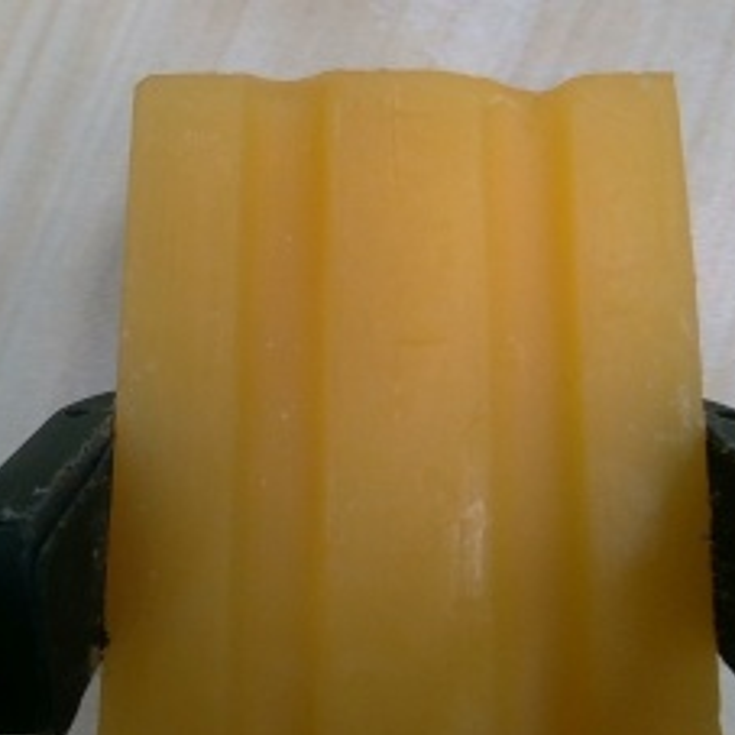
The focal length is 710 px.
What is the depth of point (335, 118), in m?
0.080
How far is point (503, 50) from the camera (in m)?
0.127
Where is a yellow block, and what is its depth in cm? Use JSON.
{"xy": [409, 590], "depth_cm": 7.3}
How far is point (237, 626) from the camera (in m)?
0.074
